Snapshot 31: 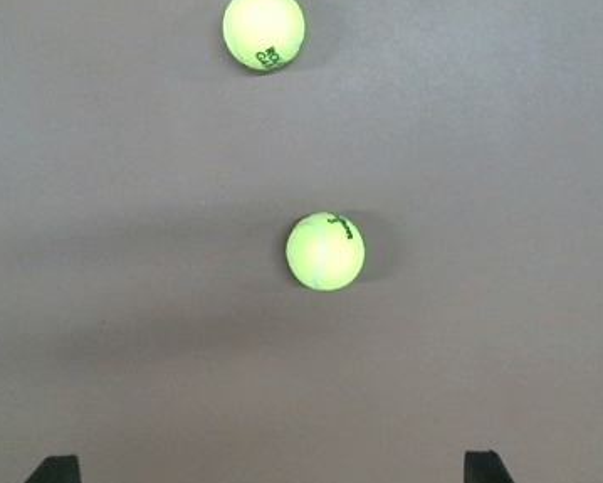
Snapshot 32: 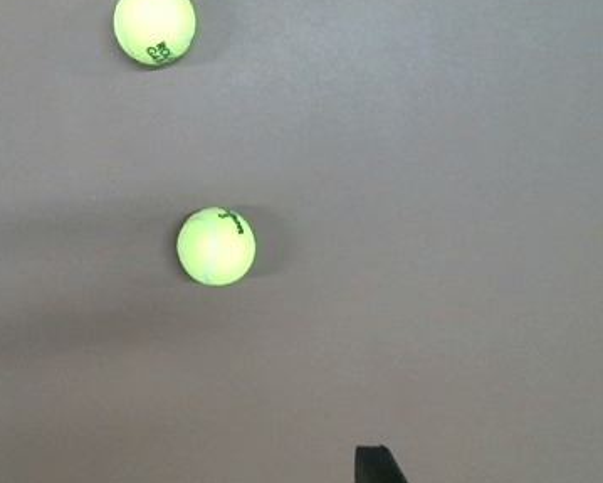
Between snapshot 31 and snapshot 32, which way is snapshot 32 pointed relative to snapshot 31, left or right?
Right.
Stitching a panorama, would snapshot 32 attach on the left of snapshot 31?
No.
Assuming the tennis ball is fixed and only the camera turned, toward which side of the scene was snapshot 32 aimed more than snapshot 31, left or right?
Right.
